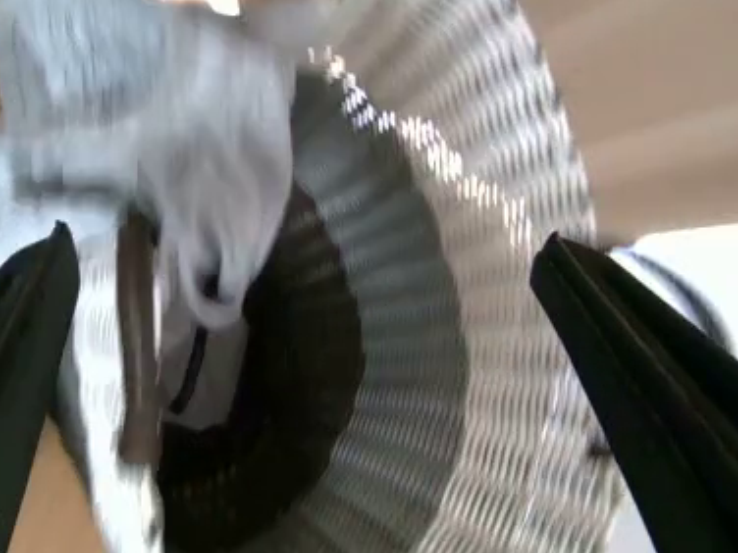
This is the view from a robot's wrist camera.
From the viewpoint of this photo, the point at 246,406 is 29in away.
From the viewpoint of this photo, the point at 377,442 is 25in away.
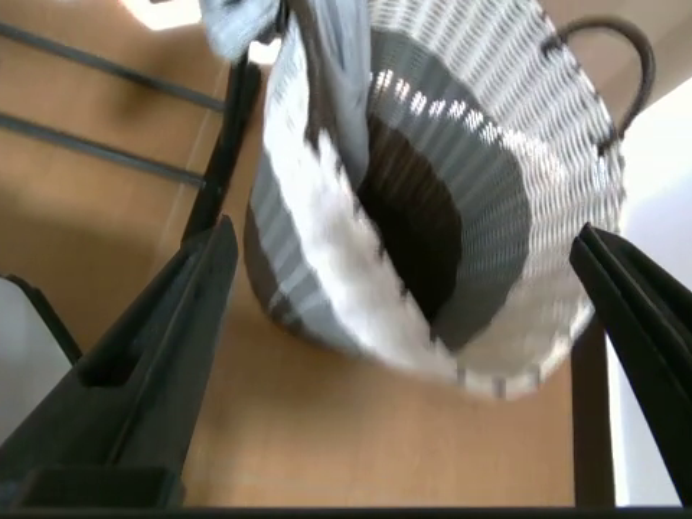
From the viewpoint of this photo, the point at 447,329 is 24in away.
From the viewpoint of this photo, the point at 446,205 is 29in away.
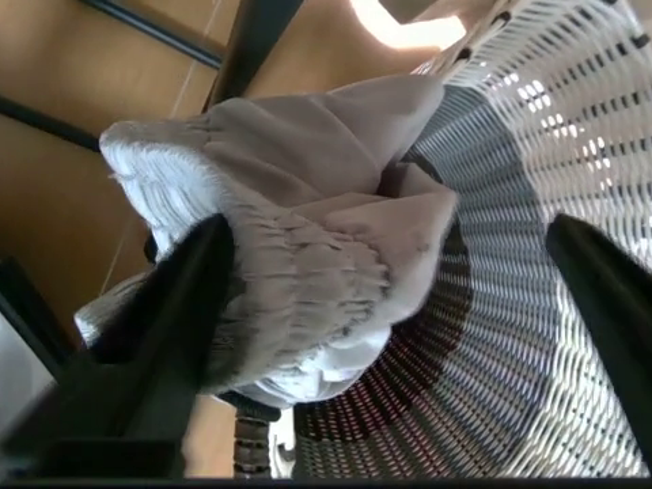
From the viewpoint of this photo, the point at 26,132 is 22in away.
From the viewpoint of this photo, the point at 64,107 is 22in away.
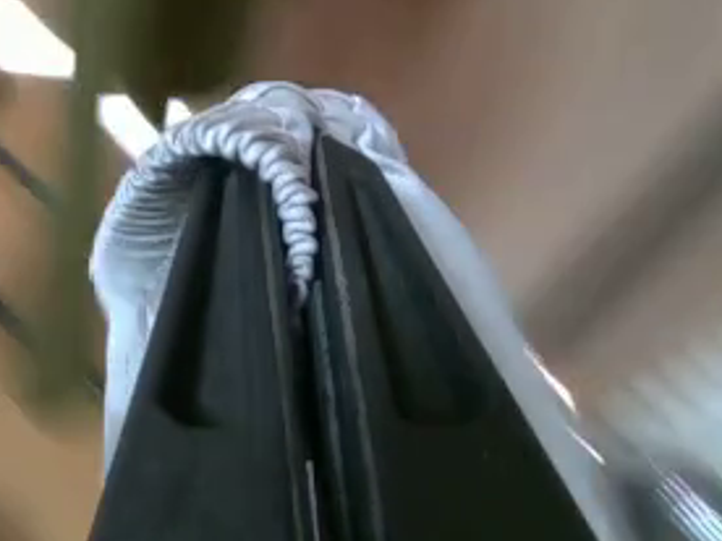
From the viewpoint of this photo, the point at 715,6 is 26in away.
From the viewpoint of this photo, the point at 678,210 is 32in away.
